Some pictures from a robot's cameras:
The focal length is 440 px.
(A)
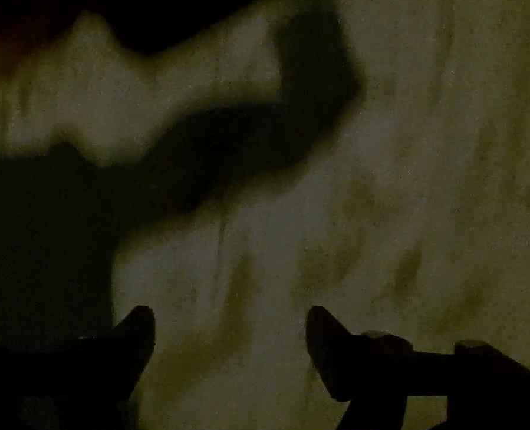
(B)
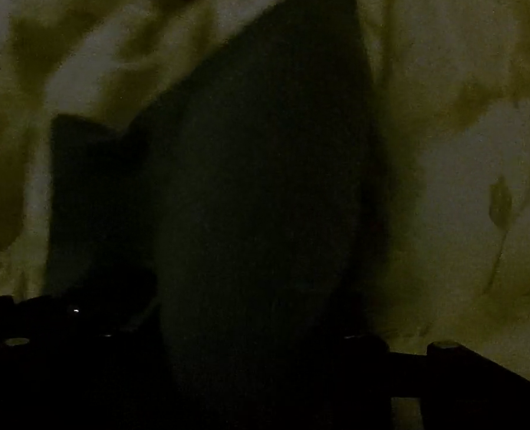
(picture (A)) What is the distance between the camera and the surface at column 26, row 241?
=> Around 346 mm.
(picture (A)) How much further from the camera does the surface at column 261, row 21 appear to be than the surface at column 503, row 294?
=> 140 mm farther.
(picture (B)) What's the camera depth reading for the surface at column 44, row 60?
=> It's 316 mm away.
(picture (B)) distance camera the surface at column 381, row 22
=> Looks like 254 mm.
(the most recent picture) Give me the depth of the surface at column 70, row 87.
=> 307 mm, roughly.
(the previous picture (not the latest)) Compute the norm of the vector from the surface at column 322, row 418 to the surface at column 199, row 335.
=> I get 100 mm.
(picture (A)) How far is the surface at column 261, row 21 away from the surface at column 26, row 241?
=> Approximately 285 mm.
